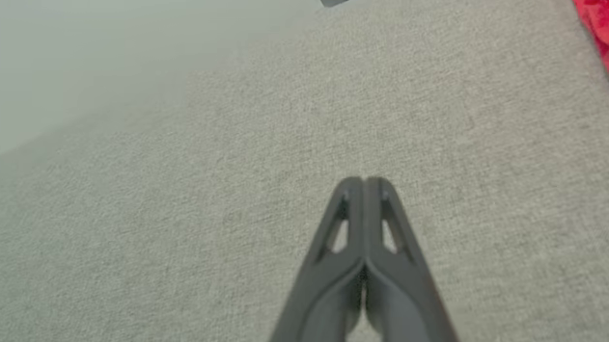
* **point x=538, y=132 camera range:** 19.4 cm
* **depth to point x=90, y=50:** 81.8 cm
* **closer one (point x=397, y=287, point x=401, y=0):** Point x=397, y=287
* **camera depth of point x=140, y=111:** 43.9 cm
* **further back: point x=461, y=223 or point x=146, y=17:** Point x=146, y=17
* **range point x=146, y=17 to point x=90, y=50:** 12.6 cm
